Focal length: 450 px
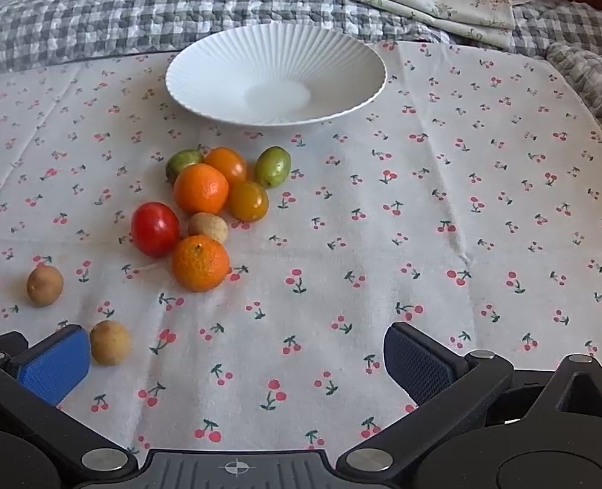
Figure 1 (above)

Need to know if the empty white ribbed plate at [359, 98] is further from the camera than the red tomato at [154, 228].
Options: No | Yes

Yes

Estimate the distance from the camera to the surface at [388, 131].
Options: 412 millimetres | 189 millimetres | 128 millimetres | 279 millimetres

412 millimetres

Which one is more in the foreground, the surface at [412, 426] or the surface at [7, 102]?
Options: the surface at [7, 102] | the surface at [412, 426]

the surface at [412, 426]

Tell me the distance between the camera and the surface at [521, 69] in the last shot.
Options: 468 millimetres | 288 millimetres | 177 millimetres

468 millimetres

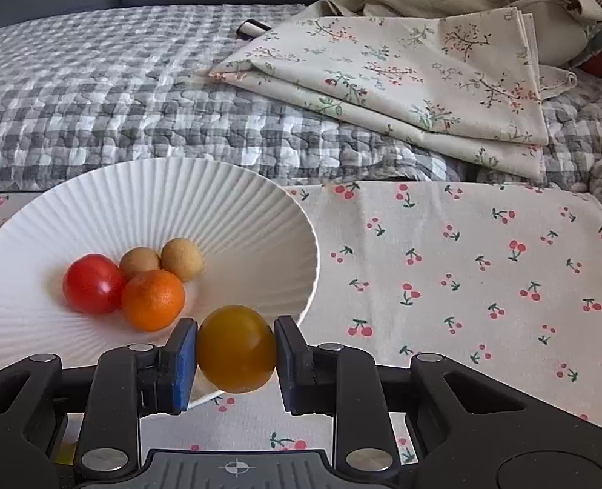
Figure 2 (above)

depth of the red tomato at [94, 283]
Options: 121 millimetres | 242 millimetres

242 millimetres

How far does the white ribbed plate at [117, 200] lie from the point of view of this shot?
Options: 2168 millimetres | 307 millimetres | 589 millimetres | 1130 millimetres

307 millimetres

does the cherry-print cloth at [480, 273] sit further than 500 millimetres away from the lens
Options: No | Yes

No

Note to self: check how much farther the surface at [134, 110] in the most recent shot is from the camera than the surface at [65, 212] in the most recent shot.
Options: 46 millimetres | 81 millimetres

81 millimetres

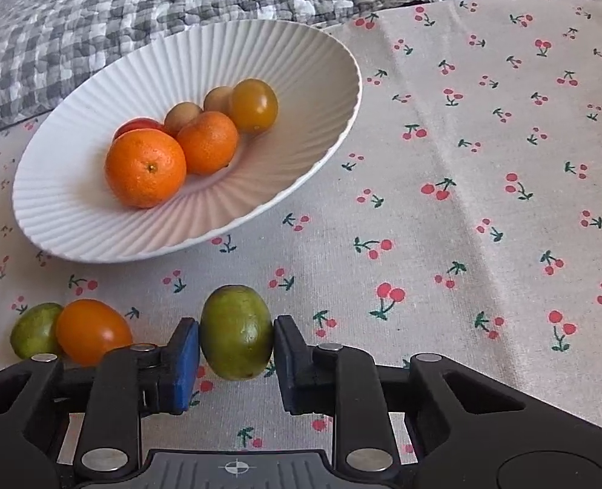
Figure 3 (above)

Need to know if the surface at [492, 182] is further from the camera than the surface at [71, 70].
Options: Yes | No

No

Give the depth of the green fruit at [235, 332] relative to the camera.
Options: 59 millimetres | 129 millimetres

129 millimetres

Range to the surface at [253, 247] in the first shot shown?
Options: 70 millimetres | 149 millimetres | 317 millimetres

317 millimetres

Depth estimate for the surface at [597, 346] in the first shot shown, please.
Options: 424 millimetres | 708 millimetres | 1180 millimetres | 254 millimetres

254 millimetres

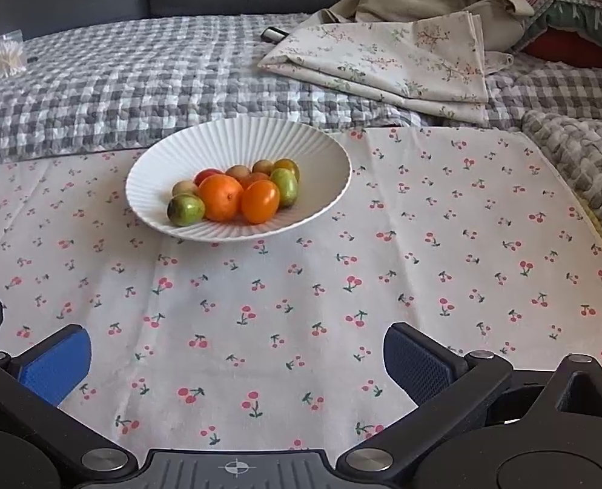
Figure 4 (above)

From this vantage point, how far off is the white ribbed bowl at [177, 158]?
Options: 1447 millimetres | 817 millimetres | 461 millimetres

461 millimetres

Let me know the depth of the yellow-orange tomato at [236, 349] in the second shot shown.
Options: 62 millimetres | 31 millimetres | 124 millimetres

124 millimetres

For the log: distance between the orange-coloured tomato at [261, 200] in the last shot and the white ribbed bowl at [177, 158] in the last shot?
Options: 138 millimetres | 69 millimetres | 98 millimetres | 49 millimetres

138 millimetres

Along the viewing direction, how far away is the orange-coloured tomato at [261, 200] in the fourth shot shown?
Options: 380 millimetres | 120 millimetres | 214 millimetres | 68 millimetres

380 millimetres

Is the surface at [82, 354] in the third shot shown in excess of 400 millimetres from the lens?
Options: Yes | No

No

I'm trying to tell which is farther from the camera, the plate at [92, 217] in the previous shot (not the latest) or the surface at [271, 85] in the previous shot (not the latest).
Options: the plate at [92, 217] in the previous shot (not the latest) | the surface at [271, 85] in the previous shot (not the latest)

the surface at [271, 85] in the previous shot (not the latest)

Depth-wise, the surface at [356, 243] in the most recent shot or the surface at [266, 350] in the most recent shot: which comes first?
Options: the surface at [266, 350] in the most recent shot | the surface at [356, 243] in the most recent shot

the surface at [266, 350] in the most recent shot

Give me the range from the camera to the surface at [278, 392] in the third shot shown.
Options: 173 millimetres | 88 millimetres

173 millimetres

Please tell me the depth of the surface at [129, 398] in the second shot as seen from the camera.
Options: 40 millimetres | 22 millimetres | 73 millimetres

73 millimetres

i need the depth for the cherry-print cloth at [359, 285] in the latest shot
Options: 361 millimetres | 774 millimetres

361 millimetres

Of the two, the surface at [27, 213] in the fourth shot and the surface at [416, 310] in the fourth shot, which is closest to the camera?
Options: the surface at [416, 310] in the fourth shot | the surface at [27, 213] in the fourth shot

the surface at [416, 310] in the fourth shot

